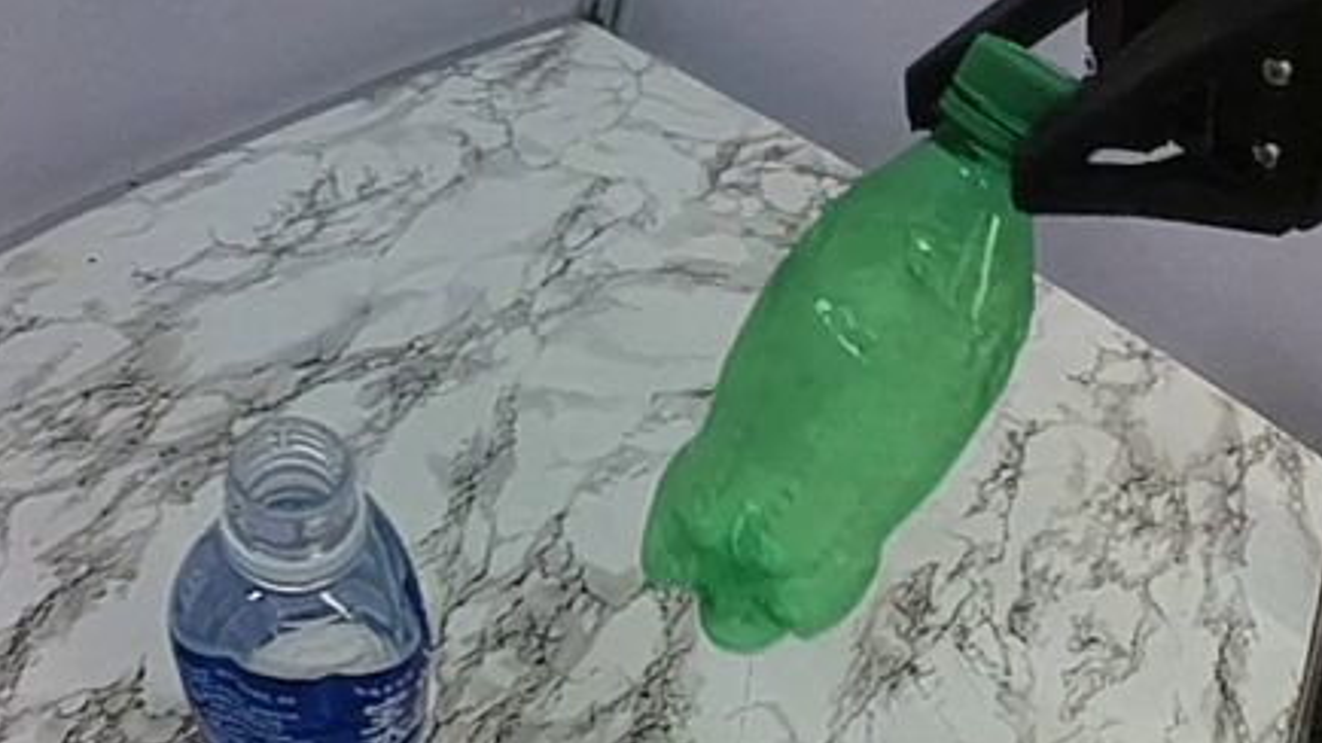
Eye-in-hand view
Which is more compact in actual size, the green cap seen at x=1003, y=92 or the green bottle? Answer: the green cap
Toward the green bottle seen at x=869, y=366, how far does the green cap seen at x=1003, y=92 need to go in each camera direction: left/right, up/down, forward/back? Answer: left: 2.6 centimeters, then down: 5.5 centimeters, then forward: 1.9 centimeters
